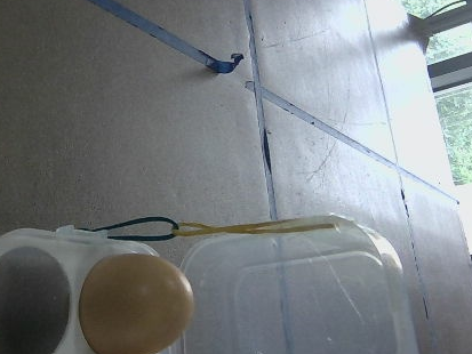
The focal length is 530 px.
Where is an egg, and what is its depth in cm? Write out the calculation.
Position in the image: (137, 302)
Endpoints: (79, 311), (193, 302)
Apparent size = sqrt((193 - 79)**2 + (311 - 302)**2) = 114 px
True size ~ 4.6 cm
Distance = focal length * true size / apparent size = 530 * 4.6 / 114 = 21.4 cm
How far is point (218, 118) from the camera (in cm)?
40.2
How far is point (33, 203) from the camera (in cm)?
24.7
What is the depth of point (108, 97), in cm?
30.6
